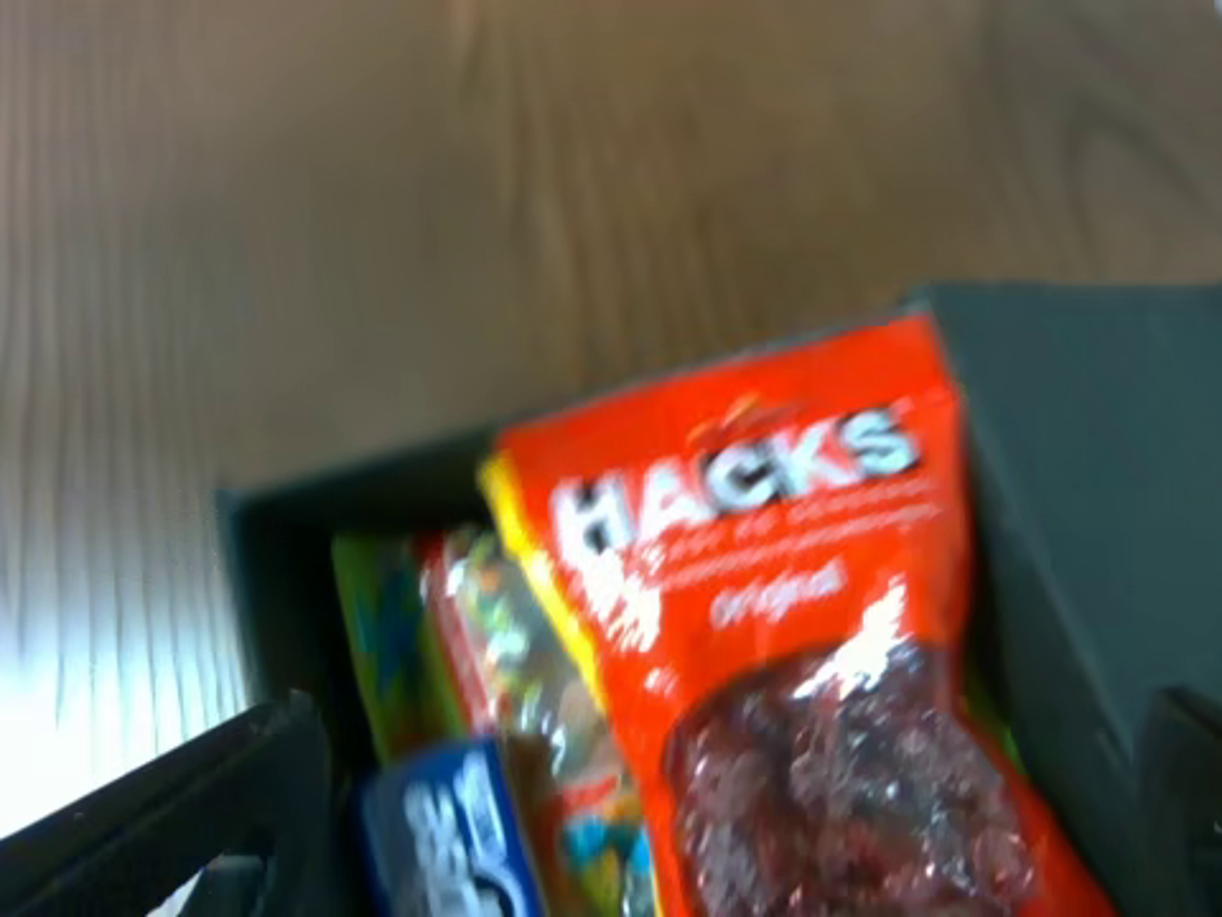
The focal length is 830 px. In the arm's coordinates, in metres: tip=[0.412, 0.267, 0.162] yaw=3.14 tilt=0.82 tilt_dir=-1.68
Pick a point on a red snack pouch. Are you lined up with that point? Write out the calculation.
Red snack pouch: at (729, 508)
Going straight down, the gripper lands at: (670, 771)
Offset right in the image ≈ 0.012 m
Offset up in the image ≈ 0.058 m
Image right, in the arm's axes = (cos(yaw), sin(yaw)) = (cos(3.14), sin(3.14)) = (-1.000, 0.002)
Image up, in the arm's axes = (-sin(yaw), cos(yaw)) = (-0.002, -1.000)
Move = offset right × image right + offset up × image up = 0.012 × (-1.000, 0.002) + 0.058 × (-0.002, -1.000) = (-0.012, -0.058) m
Goal = tip + move = (0.412, 0.267) + (-0.012, -0.058) = (0.400, 0.209) m
Distance to move = √((-0.012)² + (-0.058)²) = 0.059 m
Lined up (within 0.02 m)? 0.059 ≥ 0.02, so no
